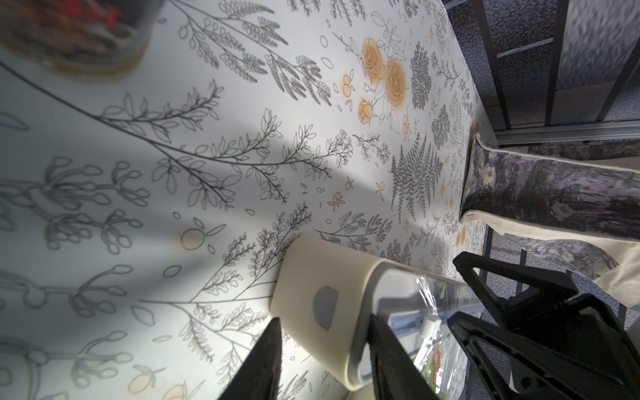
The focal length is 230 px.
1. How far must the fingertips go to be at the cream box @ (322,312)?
About 0.9 cm.
